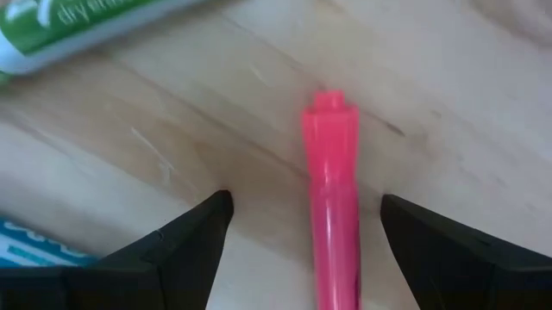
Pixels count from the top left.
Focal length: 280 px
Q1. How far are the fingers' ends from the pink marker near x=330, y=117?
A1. 4.1 cm.

